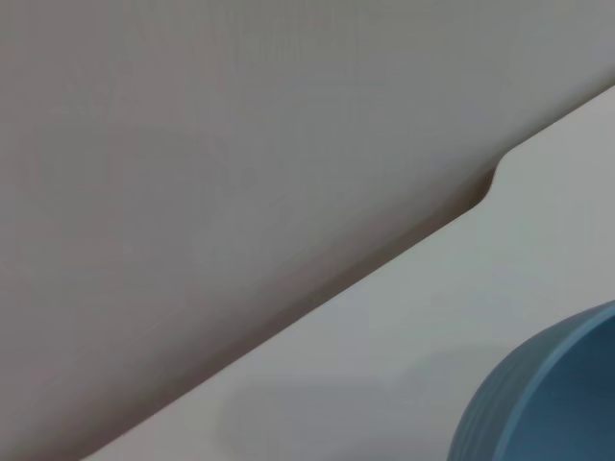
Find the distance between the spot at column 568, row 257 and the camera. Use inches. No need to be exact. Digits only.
15
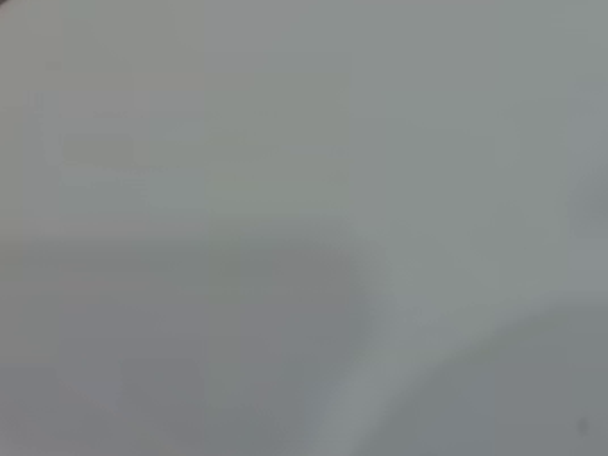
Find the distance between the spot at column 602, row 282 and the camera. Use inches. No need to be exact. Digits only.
13
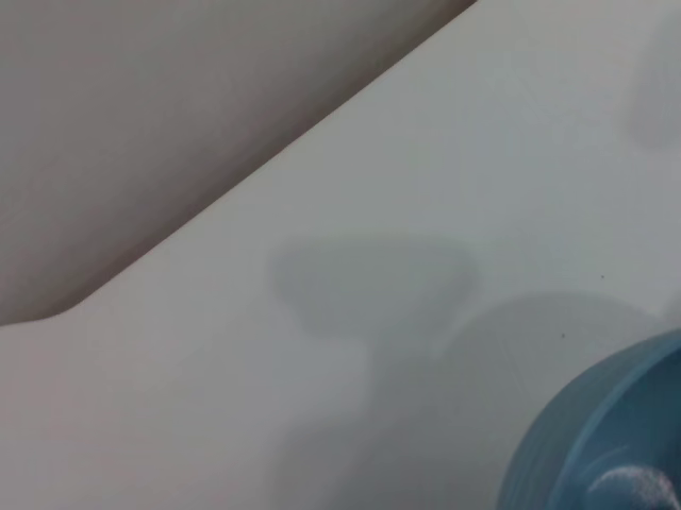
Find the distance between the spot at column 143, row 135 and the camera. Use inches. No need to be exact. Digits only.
14
